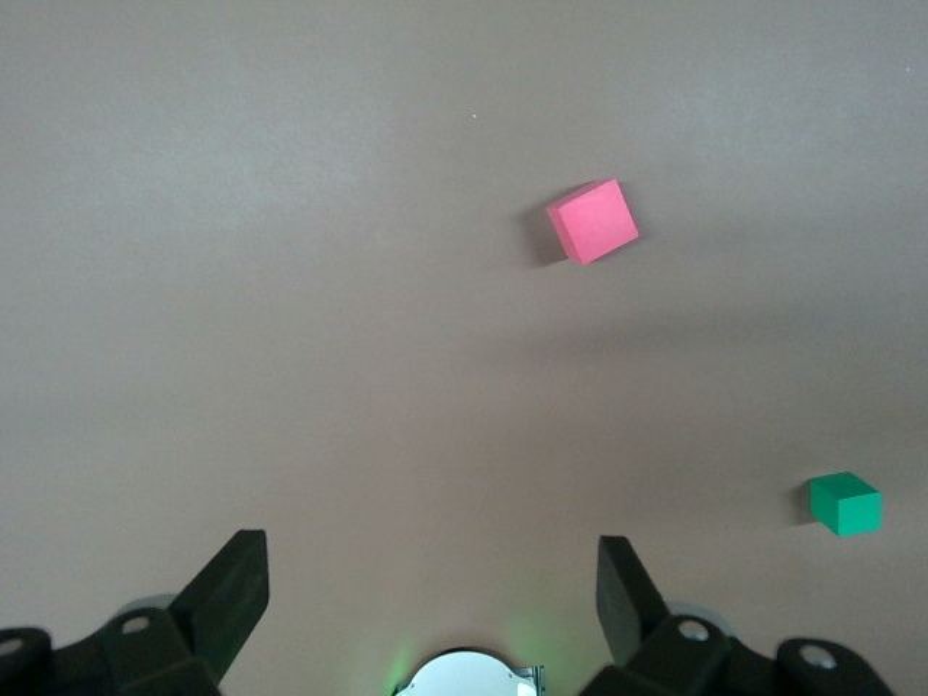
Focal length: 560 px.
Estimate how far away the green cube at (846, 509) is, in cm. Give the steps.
Physical span ≈ 7.1 cm
Edges: (844, 473), (848, 533)
Apparent span = √((848 - 844)² + (533 - 473)²) = 60 px
Distance from the camera = focal length × physical span / apparent span = 560 × 7.1 / 60 = 66.3 cm
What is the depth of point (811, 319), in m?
0.621
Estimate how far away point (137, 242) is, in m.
0.566
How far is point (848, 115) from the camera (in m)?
0.562
